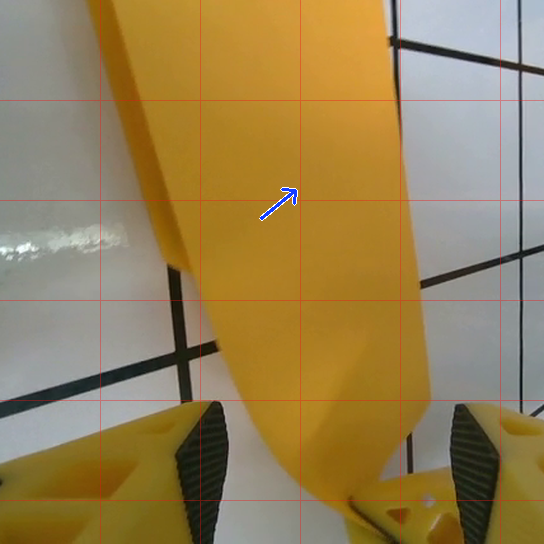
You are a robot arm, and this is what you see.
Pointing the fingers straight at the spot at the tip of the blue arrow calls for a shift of 1.4 centimeters left and 1.4 centimeters up.
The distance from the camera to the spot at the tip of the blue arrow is 16.6 centimeters.
